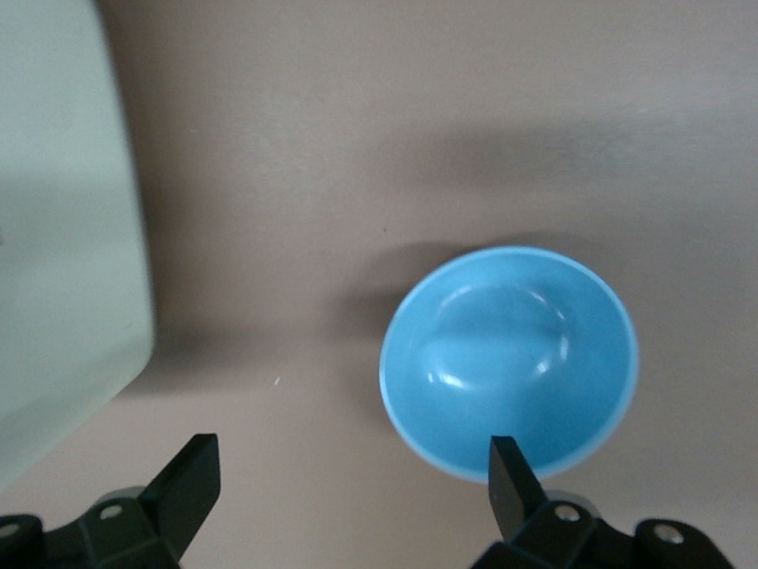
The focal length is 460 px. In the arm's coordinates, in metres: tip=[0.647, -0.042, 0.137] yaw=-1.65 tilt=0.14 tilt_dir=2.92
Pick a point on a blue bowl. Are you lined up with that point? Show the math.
Blue bowl: pixel (512, 343)
Where the gripper would land: (370, 339)
Offset right in the picture ≈ 0.088 m
Offset up in the picture ≈ 0.000 m
Picture right, in the arm's axes = (cos(yaw), sin(yaw)) = (cos(-1.65), sin(-1.65)) = (-0.079, -0.997)
Picture up, in the arm's axes = (-sin(yaw), cos(yaw)) = (0.997, -0.079)
Move = offset right * picture right + offset up * picture up = 0.088 * (-0.079, -0.997) + 0.000 * (0.997, -0.079) = (-0.007, -0.088) m
Target = tip + move = (0.647, -0.042) + (-0.007, -0.088) = (0.640, -0.130) m
Distance to move = sqrt((-0.007)^2 + (-0.088)^2) = 0.088 m
Lined up (within 0.02 m)? 0.088 >= 0.02, so no
